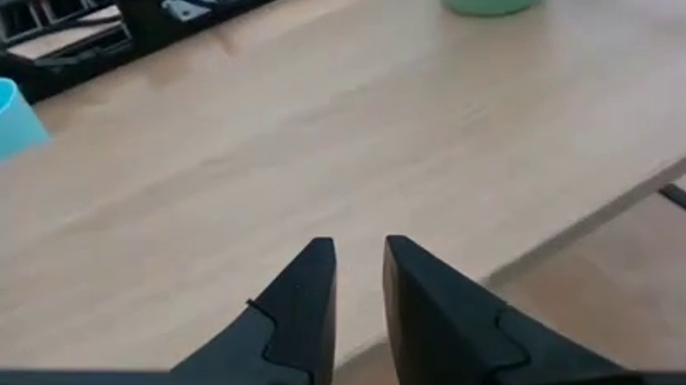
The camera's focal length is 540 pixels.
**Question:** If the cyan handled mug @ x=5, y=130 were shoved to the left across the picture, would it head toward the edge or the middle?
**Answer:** The edge

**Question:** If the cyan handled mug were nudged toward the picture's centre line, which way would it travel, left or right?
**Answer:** Right

